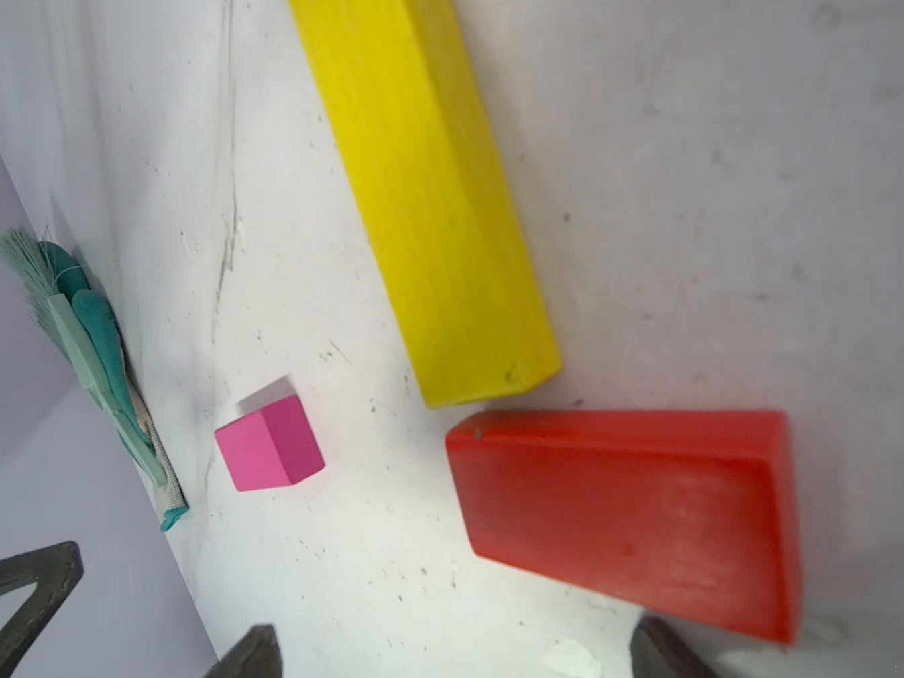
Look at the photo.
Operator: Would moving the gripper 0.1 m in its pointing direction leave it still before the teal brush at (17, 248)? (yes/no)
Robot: Yes
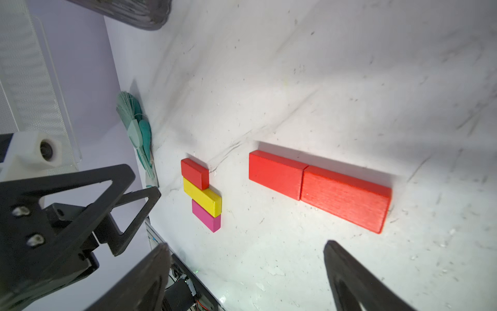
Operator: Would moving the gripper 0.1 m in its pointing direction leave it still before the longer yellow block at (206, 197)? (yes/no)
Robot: Yes
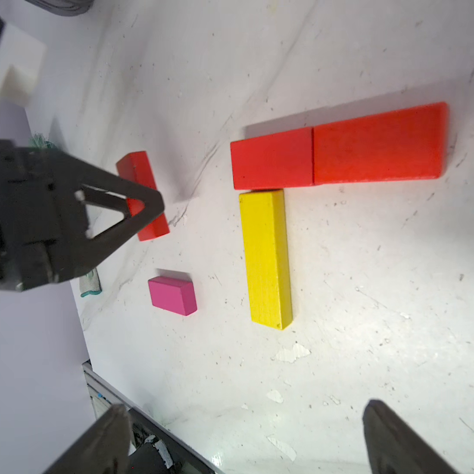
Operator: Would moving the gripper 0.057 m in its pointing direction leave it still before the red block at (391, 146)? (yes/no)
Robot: Yes
